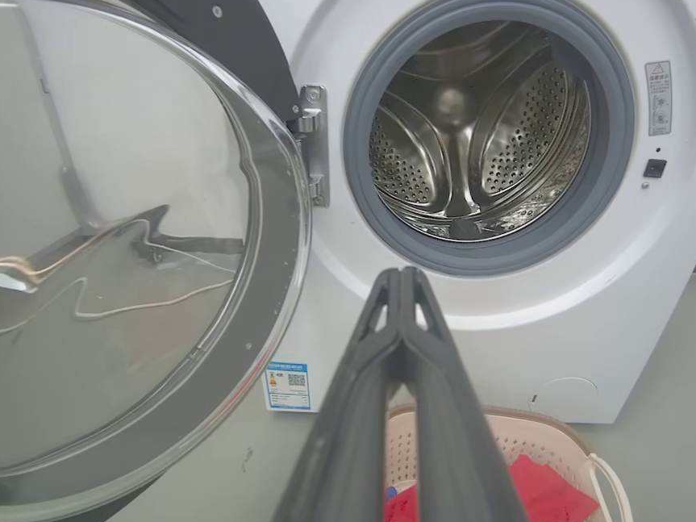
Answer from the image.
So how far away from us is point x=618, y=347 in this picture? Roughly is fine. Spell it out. Twenty-one inches
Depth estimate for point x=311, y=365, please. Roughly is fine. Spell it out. Twenty-five inches
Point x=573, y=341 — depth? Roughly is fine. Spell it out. Twenty-two inches
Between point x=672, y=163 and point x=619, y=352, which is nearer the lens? Point x=672, y=163
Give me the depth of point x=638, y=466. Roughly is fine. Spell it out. Twenty-three inches
